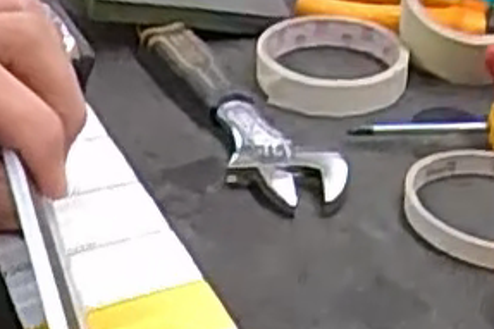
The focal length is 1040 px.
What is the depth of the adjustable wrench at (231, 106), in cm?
55.2
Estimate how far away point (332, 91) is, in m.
0.57
